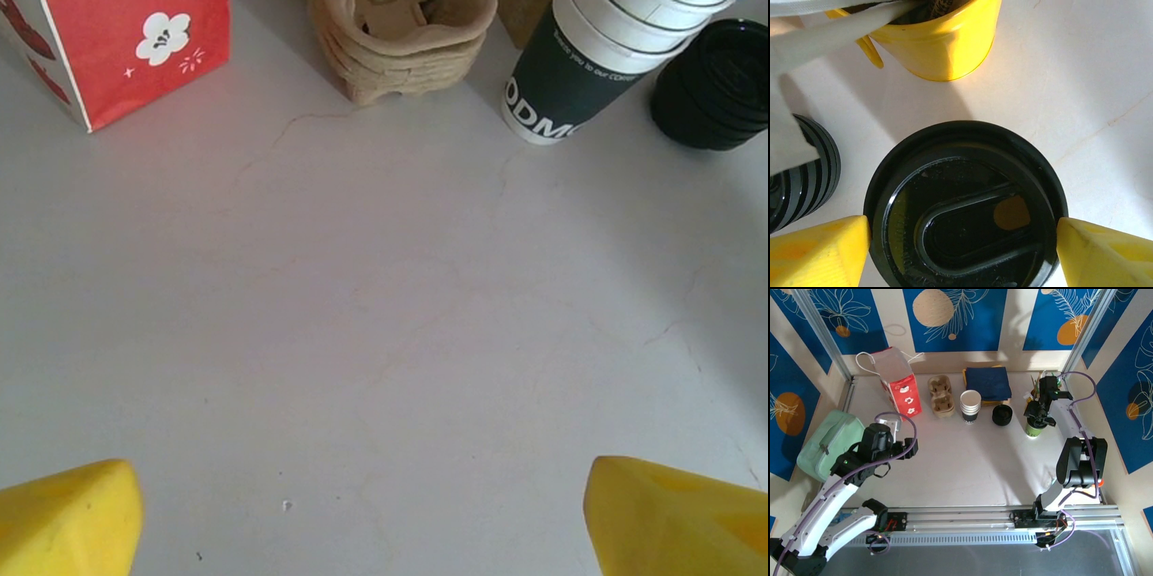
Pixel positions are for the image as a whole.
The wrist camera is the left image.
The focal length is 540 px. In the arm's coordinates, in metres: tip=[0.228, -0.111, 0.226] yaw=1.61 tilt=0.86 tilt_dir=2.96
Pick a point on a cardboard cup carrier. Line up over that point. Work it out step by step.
Cardboard cup carrier: pixel (401, 22)
Where the gripper would land: (266, 498)
Gap right in the image ≈ 0.071 m
Gap up in the image ≈ 0.299 m
Image right, in the arm's axes = (cos(yaw), sin(yaw)) = (cos(1.61), sin(1.61)) = (-0.039, 0.999)
Image up, in the arm's axes = (-sin(yaw), cos(yaw)) = (-0.999, -0.039)
Move = gap right × image right + gap up × image up = 0.071 × (-0.039, 0.999) + 0.299 × (-0.999, -0.039) = (-0.301, 0.059) m
Goal = tip + move = (0.228, -0.111) + (-0.301, 0.059) = (-0.073, -0.052) m
Distance to move = √((-0.301)² + 0.059²) = 0.307 m
Lined up already (within 0.02 m)? 0.307 ≥ 0.02, so no
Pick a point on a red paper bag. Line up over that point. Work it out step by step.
Red paper bag: pixel (123, 30)
Where the gripper would land: (266, 498)
Gap right in the image ≈ -0.093 m
Gap up in the image ≈ 0.228 m
Image right, in the arm's axes = (cos(yaw), sin(yaw)) = (cos(1.61), sin(1.61)) = (-0.039, 0.999)
Image up, in the arm's axes = (-sin(yaw), cos(yaw)) = (-0.999, -0.039)
Move = gap right × image right + gap up × image up = -0.093 × (-0.039, 0.999) + 0.228 × (-0.999, -0.039) = (-0.224, -0.102) m
Goal = tip + move = (0.228, -0.111) + (-0.224, -0.102) = (0.004, -0.213) m
Distance to move = √((-0.224)² + (-0.102)²) = 0.246 m
Lined up already (within 0.02 m)? 0.246 ≥ 0.02, so no
